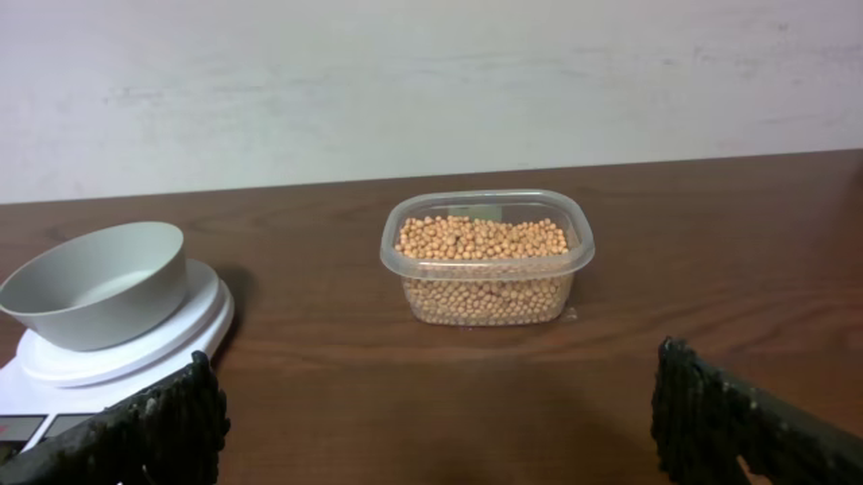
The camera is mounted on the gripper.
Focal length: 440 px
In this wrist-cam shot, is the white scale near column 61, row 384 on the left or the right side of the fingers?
Left for the white scale.
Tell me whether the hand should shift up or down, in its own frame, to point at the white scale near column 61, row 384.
It's down in the gripper's frame.
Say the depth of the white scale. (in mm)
Its depth is about 296 millimetres.
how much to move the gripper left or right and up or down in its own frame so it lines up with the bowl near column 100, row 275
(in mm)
You'd move 278 millimetres left and 108 millimetres down.
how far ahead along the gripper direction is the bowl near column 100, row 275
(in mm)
Around 248 millimetres forward.
